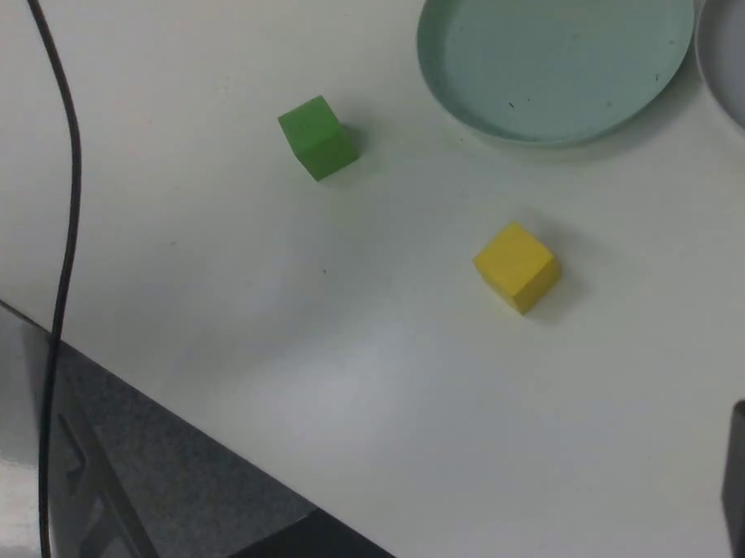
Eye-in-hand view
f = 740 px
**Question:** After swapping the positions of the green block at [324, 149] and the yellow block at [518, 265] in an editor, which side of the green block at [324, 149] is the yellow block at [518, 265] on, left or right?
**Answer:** left

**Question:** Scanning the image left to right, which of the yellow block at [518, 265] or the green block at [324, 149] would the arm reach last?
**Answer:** the yellow block

